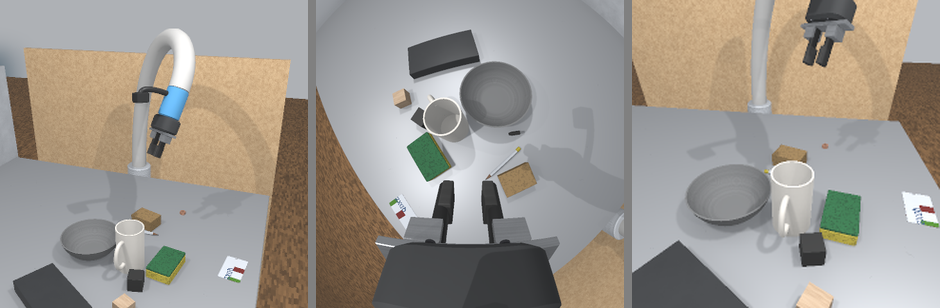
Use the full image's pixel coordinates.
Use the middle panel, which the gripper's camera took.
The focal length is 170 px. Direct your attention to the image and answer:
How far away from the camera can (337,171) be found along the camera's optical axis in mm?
1149

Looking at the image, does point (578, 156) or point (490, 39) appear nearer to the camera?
point (578, 156)

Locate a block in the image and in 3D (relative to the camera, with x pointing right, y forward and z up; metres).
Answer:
(419, 117), at (-0.117, 0.371, 0.084)

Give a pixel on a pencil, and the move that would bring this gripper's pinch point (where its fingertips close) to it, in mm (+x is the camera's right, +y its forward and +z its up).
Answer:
(504,162), offset (78, 240, 10)

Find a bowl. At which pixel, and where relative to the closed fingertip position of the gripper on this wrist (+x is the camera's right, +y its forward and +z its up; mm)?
(495,94), offset (64, 251, 171)

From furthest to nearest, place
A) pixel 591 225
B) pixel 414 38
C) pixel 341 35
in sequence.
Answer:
pixel 341 35 → pixel 414 38 → pixel 591 225

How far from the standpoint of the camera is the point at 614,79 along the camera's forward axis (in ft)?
1.15

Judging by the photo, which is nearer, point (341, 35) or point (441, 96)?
point (441, 96)

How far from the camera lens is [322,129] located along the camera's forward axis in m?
1.19

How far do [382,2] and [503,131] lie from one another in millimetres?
761

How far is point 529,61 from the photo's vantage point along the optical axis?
15.02 inches

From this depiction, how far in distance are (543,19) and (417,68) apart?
42.2cm

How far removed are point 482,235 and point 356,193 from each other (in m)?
1.20

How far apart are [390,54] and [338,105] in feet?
0.84

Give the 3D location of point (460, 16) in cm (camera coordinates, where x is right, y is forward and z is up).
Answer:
(-2.5, 40.8, 43.2)

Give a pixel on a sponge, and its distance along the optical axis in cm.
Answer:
(428, 156), 37.1 cm

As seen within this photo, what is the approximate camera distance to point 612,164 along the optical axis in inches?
13.69

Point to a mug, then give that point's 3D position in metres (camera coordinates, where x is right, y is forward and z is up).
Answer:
(445, 119), at (-0.059, 0.396, 0.082)

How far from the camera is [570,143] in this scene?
14.37 inches

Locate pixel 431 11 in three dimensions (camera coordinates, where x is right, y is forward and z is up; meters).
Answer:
(-0.127, 0.421, 0.483)

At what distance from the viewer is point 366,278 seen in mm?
1096

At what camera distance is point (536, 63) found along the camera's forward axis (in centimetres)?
38.0

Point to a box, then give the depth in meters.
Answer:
(517, 179), 0.344 meters
